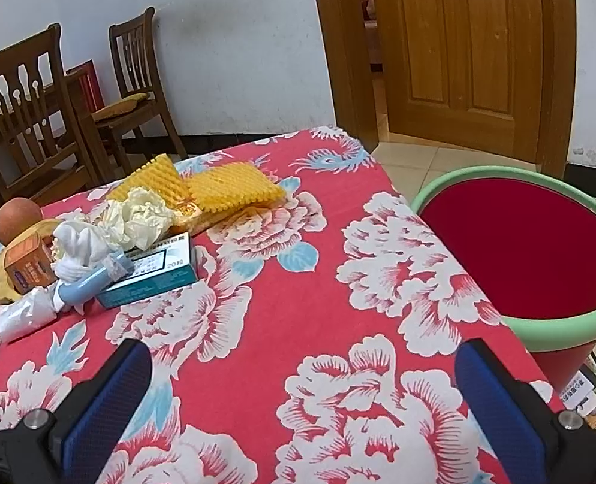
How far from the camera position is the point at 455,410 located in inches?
6.57

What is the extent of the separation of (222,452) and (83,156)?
1.299 metres

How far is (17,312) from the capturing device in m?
0.257

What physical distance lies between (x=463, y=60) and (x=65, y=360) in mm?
1682

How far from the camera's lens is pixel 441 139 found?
5.397 ft

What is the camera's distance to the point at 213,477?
160 mm

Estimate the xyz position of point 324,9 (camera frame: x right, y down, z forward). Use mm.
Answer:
(102, -907, 1231)

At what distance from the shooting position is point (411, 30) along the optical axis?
1.422m

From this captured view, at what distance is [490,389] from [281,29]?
5.304ft

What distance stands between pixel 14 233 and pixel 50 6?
8.835ft

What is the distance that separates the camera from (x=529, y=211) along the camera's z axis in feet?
1.237

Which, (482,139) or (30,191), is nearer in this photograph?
(30,191)

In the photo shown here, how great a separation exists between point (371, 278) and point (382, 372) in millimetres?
79

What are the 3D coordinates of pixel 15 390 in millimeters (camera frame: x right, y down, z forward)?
(-230, 122, 216)

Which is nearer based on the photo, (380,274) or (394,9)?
(380,274)

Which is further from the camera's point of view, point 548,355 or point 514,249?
point 514,249

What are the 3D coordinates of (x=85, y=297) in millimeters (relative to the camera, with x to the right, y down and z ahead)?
(-170, 45, 257)

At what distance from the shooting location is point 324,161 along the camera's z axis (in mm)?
430

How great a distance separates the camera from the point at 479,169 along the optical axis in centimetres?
38.0

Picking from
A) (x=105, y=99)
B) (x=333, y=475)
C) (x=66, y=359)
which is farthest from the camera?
(x=105, y=99)

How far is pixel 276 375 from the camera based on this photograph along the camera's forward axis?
20.8cm

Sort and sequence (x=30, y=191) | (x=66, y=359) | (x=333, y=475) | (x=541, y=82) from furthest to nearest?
(x=541, y=82), (x=30, y=191), (x=66, y=359), (x=333, y=475)

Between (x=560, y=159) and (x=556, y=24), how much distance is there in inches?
20.37
